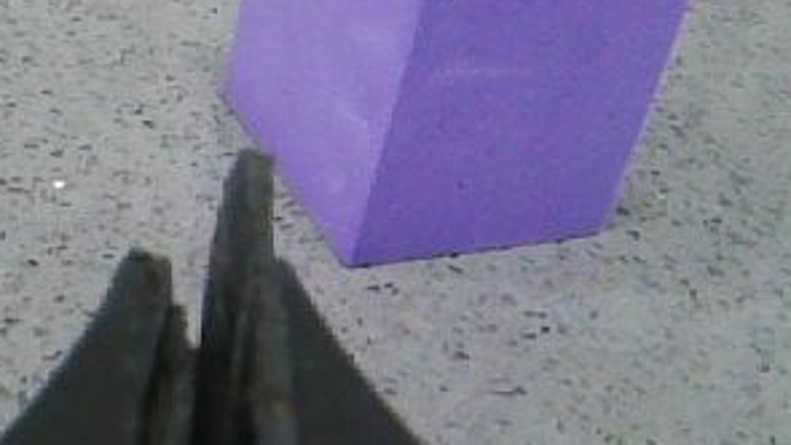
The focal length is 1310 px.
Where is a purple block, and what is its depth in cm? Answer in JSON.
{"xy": [459, 25], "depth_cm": 22.1}
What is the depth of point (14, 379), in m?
0.202
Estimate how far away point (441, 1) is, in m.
0.216
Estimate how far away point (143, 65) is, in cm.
29.2
